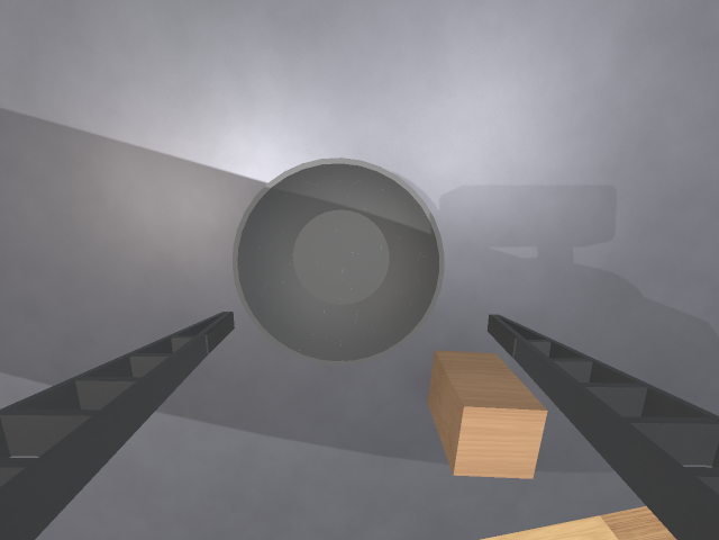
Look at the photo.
Out of the bowl located at (338, 261) and pixel (193, 487), which one is the farther away?
Answer:
pixel (193, 487)
Does pixel (352, 500) appear deeper in the image than pixel (202, 172)?
Answer:
yes
Between the block located at (484, 415) and pixel (296, 127), which is nearer the lens?
Answer:
block located at (484, 415)
How far is pixel (352, 500) located from the block located at (484, 415)? Report lengths in cm. Digits only.
Answer:
16.5
